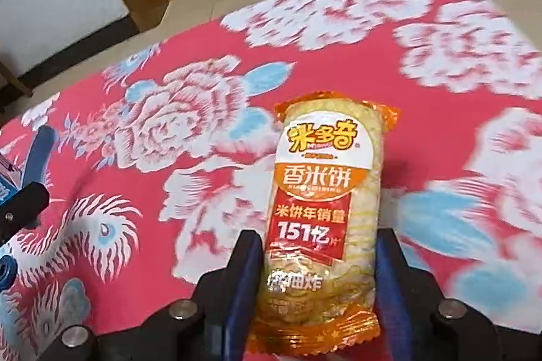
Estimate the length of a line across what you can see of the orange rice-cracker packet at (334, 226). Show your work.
Real size: about 3.5 cm
Edge pixels: (267, 218), (375, 231)
Size in pixels = sqrt((375 - 267)^2 + (231 - 218)^2) = 109 px
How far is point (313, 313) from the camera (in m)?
0.104
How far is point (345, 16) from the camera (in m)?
0.286
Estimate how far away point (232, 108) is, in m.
0.251
